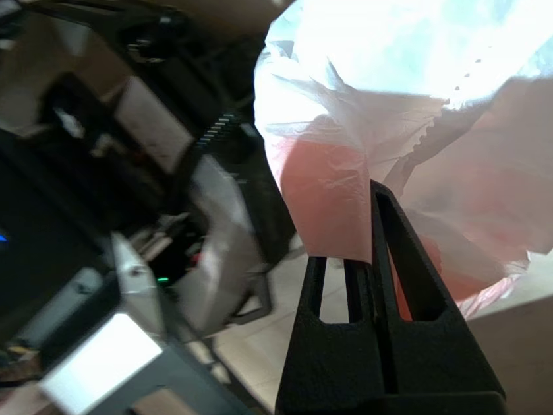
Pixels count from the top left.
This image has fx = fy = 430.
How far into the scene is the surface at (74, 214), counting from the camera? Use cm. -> Looks like 43.2 centimeters.
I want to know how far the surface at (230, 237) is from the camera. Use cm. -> 55.1 centimeters from the camera.
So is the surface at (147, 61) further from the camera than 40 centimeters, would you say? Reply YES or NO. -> YES
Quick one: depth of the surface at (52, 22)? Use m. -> It's roughly 0.502 meters from the lens.
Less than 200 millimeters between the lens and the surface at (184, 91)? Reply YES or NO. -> NO
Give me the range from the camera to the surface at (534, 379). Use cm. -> It's roughly 69.4 centimeters from the lens.
